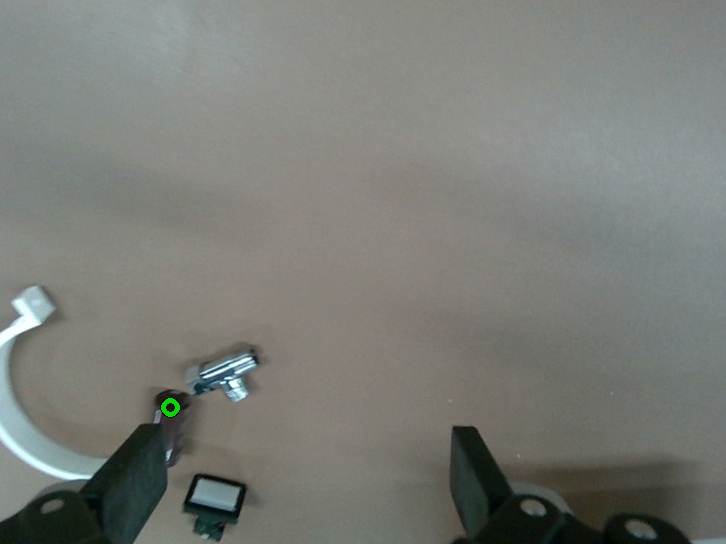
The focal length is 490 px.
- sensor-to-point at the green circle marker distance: 0.40m
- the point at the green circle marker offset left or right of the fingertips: left 0.13m
